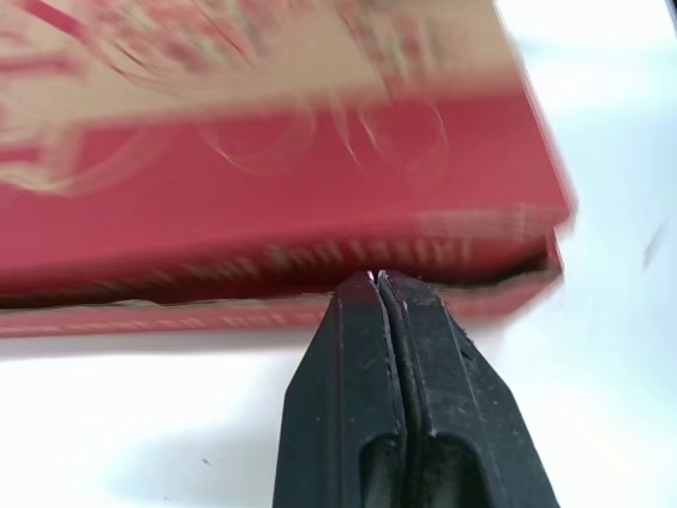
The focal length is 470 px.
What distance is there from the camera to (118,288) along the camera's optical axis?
12.8cm

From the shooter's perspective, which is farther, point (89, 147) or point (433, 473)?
point (89, 147)

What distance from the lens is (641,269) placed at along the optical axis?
17.1 cm

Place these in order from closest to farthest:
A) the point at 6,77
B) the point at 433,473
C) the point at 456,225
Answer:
the point at 433,473 < the point at 456,225 < the point at 6,77

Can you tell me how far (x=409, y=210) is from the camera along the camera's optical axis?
0.111 meters

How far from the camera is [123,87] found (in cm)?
14.3

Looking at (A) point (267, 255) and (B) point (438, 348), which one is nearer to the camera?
(B) point (438, 348)

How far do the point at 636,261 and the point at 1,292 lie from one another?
20.7 centimetres

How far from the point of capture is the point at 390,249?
0.114 m

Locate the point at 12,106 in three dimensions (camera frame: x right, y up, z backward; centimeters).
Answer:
(-10.3, 4.6, -14.5)

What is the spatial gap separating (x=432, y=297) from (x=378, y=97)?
7.1 centimetres

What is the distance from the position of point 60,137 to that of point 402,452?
0.435 feet

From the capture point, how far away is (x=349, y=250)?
0.114 meters

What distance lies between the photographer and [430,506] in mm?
62

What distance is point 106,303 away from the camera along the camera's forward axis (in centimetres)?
13.4

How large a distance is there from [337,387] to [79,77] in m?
0.139

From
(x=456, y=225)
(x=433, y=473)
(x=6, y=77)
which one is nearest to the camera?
(x=433, y=473)

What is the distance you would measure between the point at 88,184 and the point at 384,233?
8.1 centimetres

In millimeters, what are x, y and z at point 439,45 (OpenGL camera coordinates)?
(30, 61, -136)

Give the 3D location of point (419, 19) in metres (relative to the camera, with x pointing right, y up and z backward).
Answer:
(0.025, 0.071, -0.141)

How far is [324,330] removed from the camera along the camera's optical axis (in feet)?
0.239

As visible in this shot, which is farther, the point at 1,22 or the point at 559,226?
the point at 1,22

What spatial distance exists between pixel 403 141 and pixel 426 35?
0.042 meters
